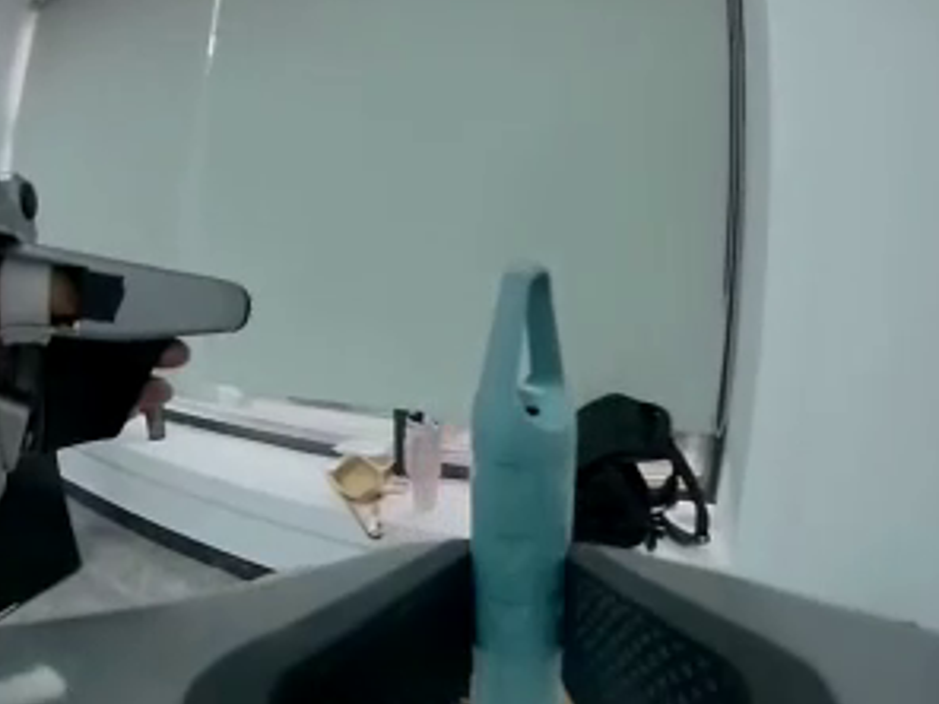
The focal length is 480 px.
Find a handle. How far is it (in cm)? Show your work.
Pixel: (518, 429)
Edges: (474, 521), (569, 521)
Apparent size = 569 − 474 = 95 px
Actual size ≈ 2.0 cm
Distance from the camera = focal length × actual size / apparent size = 480 × 2.0 / 95 = 10.1 cm
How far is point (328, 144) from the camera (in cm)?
132.9
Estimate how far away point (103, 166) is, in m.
1.610
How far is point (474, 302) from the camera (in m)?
1.277
